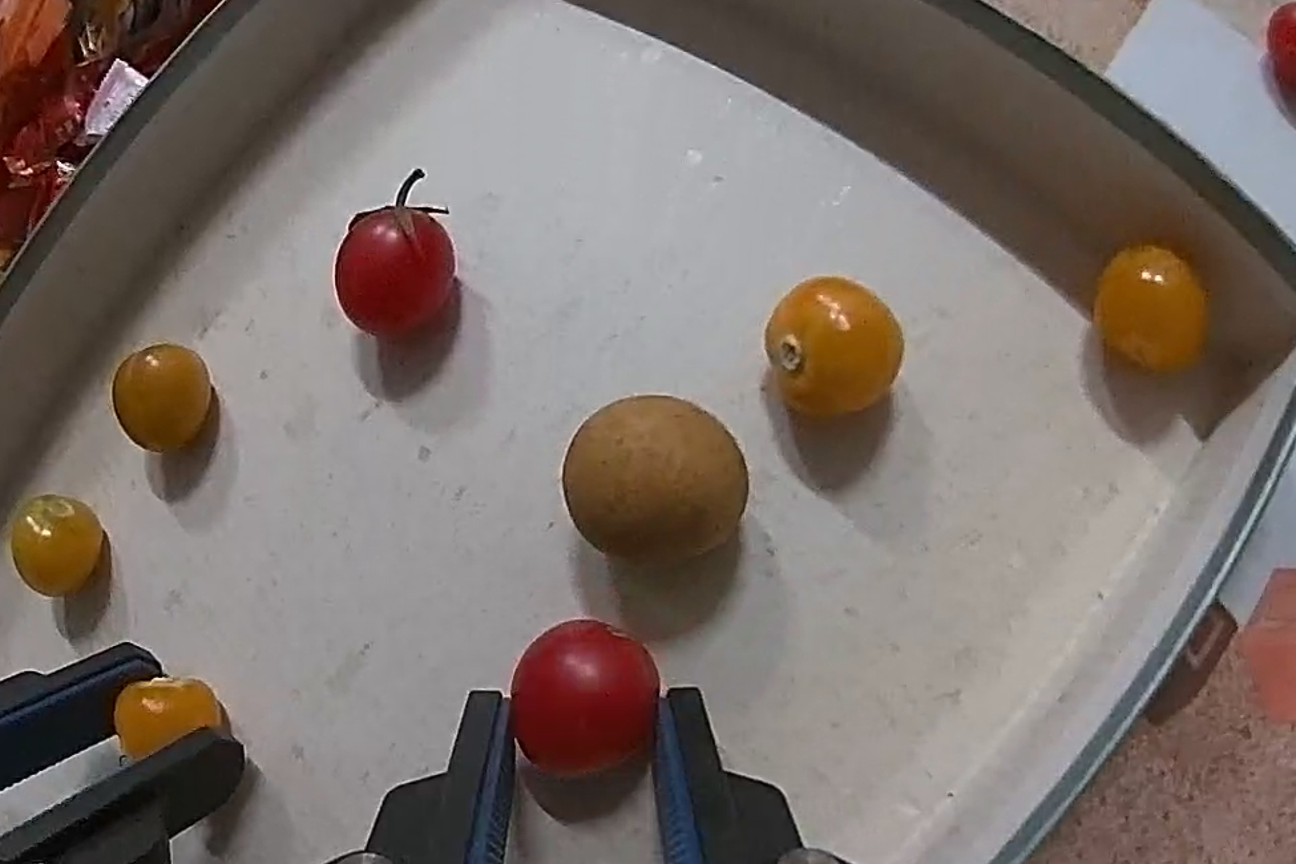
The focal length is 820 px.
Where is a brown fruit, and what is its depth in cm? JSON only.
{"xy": [653, 477], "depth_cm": 11.3}
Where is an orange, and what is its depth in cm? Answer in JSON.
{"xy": [831, 339], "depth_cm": 11.5}
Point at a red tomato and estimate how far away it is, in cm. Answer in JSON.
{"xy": [586, 682], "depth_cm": 11.5}
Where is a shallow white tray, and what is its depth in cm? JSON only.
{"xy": [667, 100], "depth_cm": 14.8}
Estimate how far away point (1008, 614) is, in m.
0.121
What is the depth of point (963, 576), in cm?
12.4
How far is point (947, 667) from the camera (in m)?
0.122
